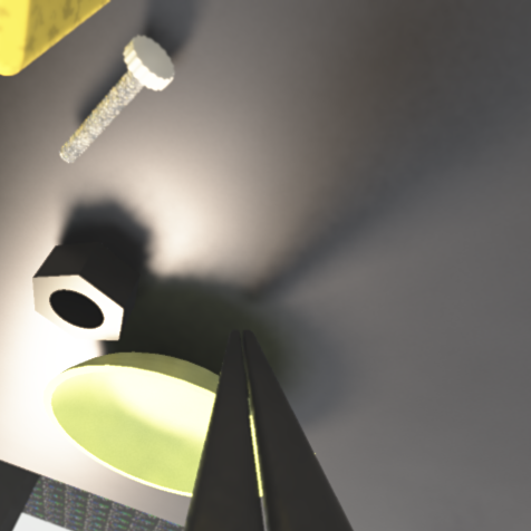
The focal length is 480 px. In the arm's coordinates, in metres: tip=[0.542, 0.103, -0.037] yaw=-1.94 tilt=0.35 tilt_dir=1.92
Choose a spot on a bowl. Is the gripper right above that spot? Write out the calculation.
Bowl: pixel (137, 415)
Where the gripper would land: (246, 314)
Error right in the image ≈ -0.039 m
Error up in the image ≈ -0.068 m
Image right, in the arm's axes = (cos(yaw), sin(yaw)) = (cos(-1.94), sin(-1.94)) = (-0.361, -0.933)
Image up, in the arm's axes = (-sin(yaw), cos(yaw)) = (0.933, -0.361)
Move = error right × image right + error up × image up = -0.039 × (-0.361, -0.933) + (-0.068) × (0.933, -0.361) = (-0.049, 0.061) m
Target = tip + move = (0.542, 0.103) + (-0.049, 0.061) = (0.493, 0.164) m
Distance to move = √((-0.049)² + 0.061²) = 0.078 m
Lined up (within 0.02 m)? 0.078 ≥ 0.02, so no
